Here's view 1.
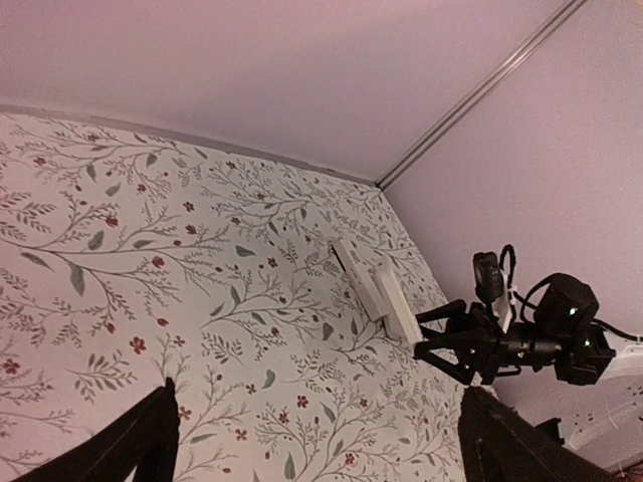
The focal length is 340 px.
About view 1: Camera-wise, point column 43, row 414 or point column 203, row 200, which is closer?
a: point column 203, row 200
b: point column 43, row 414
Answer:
b
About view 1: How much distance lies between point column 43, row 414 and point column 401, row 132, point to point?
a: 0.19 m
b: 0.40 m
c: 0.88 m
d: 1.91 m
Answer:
c
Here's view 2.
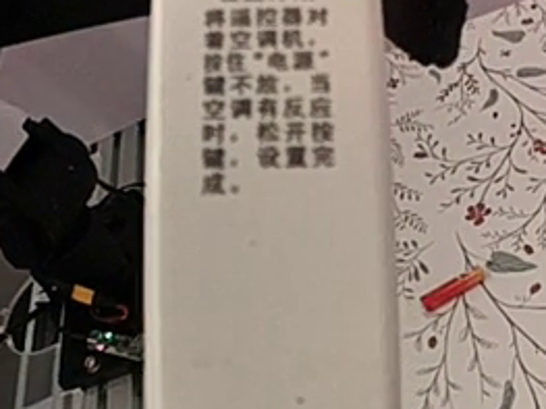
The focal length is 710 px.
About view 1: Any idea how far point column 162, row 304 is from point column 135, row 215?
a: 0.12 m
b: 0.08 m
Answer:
a
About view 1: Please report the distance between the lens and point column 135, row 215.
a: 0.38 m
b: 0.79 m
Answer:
a
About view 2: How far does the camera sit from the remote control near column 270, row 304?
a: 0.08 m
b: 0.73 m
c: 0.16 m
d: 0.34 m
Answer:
a
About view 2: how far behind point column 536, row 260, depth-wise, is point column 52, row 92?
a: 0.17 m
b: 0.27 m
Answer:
b
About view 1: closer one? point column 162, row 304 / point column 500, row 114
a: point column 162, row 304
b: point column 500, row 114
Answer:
a
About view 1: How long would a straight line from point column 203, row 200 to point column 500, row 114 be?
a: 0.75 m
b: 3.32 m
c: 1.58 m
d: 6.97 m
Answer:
a
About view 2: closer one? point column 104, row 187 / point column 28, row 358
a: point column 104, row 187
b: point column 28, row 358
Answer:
b
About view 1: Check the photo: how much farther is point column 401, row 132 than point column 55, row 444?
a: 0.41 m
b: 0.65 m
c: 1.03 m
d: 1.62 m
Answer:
b
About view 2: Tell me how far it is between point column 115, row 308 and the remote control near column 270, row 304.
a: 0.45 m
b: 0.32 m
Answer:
a
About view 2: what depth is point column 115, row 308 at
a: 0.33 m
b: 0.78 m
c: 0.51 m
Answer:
c
